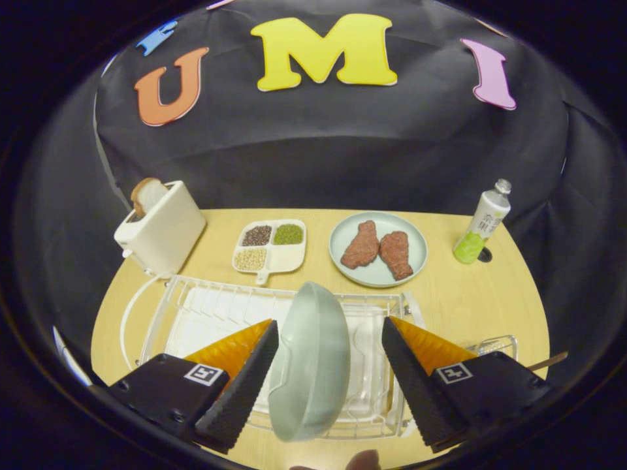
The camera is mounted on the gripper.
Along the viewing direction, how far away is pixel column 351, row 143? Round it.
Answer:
Along the camera's viewing axis, pixel column 351, row 143 is 50 cm out.
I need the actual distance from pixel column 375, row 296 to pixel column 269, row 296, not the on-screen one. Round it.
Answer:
Straight-line distance, pixel column 375, row 296 to pixel column 269, row 296: 18 cm.
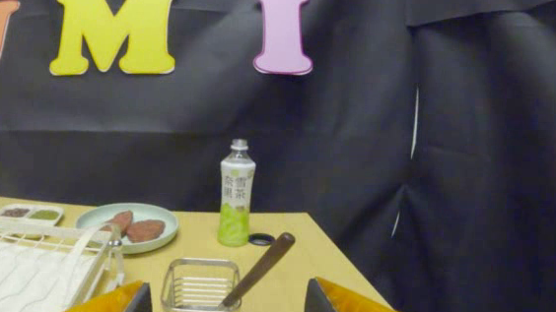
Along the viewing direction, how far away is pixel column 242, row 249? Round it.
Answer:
Along the camera's viewing axis, pixel column 242, row 249 is 54 cm out.
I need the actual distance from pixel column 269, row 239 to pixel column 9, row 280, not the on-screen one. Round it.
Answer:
Straight-line distance, pixel column 269, row 239 to pixel column 9, row 280: 46 cm.
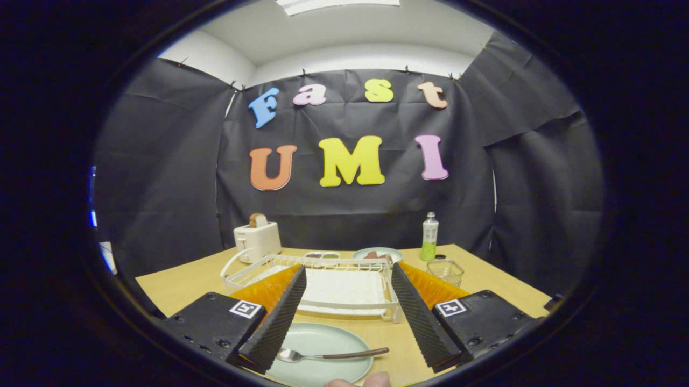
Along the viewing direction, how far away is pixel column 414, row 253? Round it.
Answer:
Along the camera's viewing axis, pixel column 414, row 253 is 67 cm out.
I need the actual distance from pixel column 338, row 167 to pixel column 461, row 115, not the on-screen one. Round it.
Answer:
Straight-line distance, pixel column 338, row 167 to pixel column 461, row 115: 94 cm.
